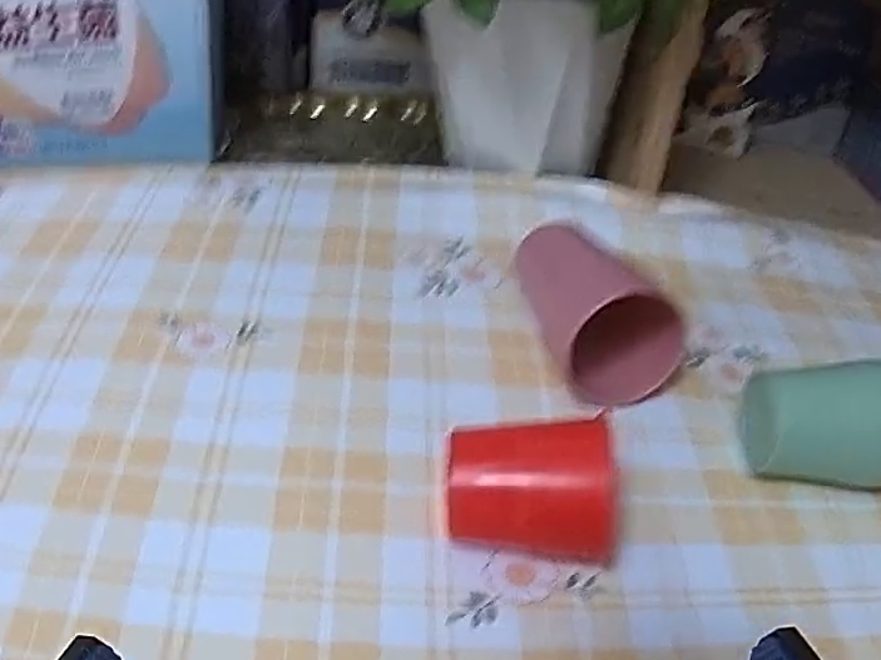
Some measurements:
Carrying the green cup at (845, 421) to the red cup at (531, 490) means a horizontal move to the left in the frame.
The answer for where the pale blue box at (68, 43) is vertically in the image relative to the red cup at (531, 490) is up.
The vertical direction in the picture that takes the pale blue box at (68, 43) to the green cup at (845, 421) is down.
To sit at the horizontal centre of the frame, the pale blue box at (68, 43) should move right.
